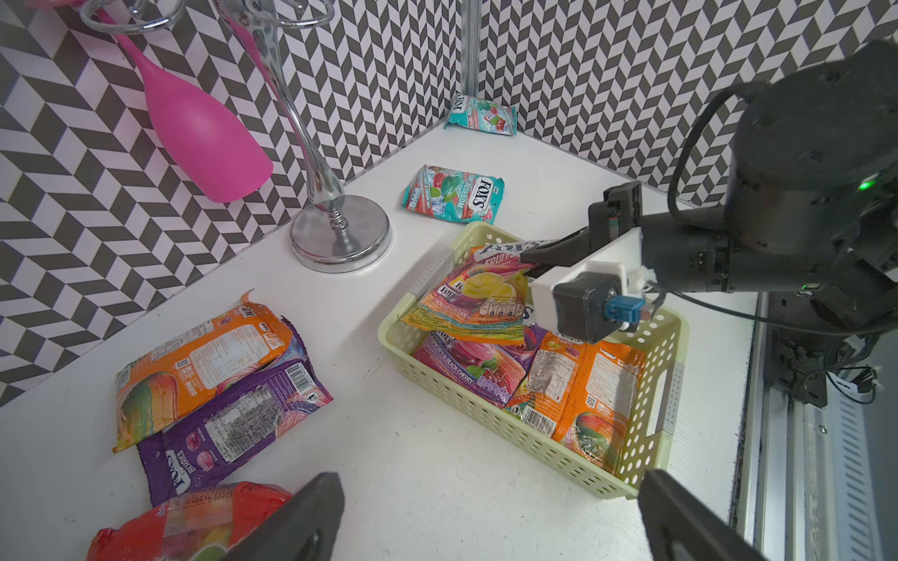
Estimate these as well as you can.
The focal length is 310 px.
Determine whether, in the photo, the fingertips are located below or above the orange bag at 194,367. Below
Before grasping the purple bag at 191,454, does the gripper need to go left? Yes
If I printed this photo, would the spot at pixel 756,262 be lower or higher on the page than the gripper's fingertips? Higher
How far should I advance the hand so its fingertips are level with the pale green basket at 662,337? ~256 millimetres
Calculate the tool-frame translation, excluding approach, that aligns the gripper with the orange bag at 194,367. Left: 290 millimetres and down: 118 millimetres
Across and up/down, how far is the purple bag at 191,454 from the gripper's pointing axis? Left: 275 millimetres and down: 176 millimetres
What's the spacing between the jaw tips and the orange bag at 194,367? ~371 millimetres
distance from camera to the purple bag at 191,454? ~305 millimetres
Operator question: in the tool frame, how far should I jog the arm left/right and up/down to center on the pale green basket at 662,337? Right: 226 millimetres and down: 121 millimetres
